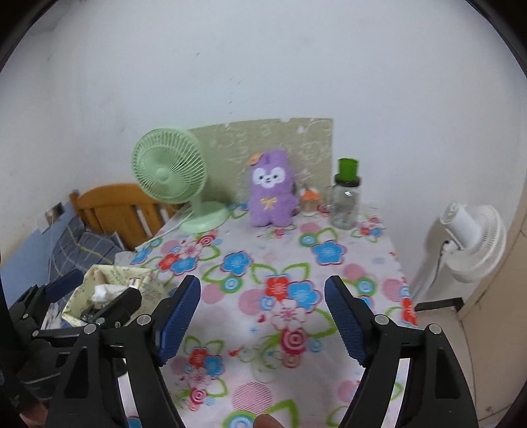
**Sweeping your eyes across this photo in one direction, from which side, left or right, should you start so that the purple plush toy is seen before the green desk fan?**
right

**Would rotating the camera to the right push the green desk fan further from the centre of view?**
yes

